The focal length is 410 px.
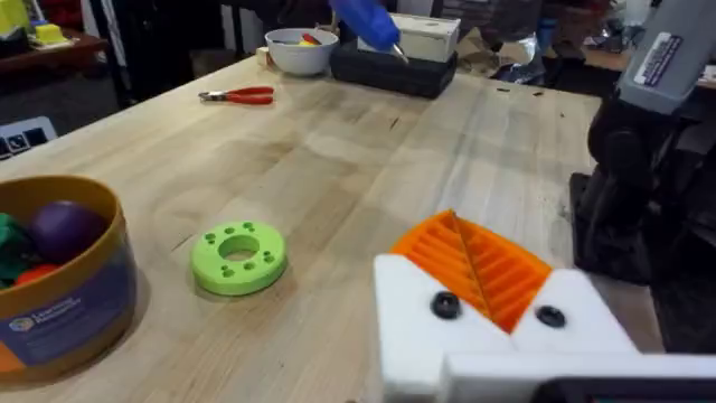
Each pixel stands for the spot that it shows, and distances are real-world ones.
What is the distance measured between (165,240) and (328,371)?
228mm

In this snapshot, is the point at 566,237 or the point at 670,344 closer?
the point at 670,344

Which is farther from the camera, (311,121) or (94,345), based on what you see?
(311,121)

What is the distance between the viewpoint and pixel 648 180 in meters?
0.394

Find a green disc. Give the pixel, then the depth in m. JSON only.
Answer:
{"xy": [238, 256], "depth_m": 0.401}

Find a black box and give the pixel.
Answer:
(398,71)

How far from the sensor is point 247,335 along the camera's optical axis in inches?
13.08

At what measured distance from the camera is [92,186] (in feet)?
1.081

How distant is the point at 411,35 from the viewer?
78.3 centimetres

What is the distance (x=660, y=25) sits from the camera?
337 millimetres

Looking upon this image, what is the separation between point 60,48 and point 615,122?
1601 millimetres

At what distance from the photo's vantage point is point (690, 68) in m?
0.333

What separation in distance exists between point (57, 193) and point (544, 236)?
1.556 ft

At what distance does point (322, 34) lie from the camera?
0.889 metres

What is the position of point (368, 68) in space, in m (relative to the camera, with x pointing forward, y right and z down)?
(0.813, 0.027, -0.273)

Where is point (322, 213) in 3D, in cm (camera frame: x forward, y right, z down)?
(47.3, -3.7, 0.9)

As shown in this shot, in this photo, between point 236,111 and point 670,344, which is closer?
point 670,344

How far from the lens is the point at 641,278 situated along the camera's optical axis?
0.400m

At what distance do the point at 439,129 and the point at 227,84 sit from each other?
0.425 m

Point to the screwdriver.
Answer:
(364,18)

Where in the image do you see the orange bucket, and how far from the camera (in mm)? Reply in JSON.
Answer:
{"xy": [62, 284], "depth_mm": 253}

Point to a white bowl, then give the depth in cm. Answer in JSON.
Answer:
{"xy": [299, 49], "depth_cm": 80.5}
